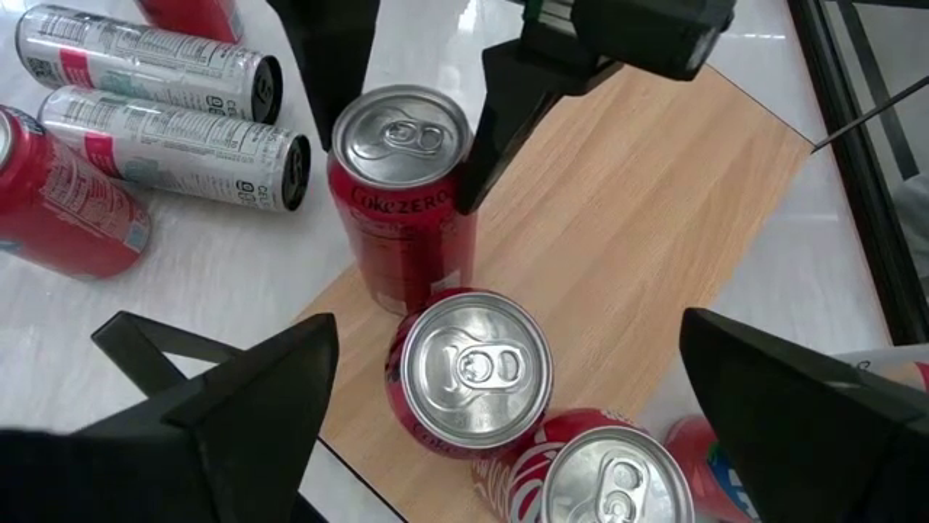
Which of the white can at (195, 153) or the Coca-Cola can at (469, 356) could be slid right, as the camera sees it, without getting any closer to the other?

the Coca-Cola can

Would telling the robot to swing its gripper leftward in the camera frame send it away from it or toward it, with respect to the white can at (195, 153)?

toward it

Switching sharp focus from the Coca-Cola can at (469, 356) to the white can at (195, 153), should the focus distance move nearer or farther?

farther

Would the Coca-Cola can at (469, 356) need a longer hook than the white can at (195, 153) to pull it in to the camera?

no

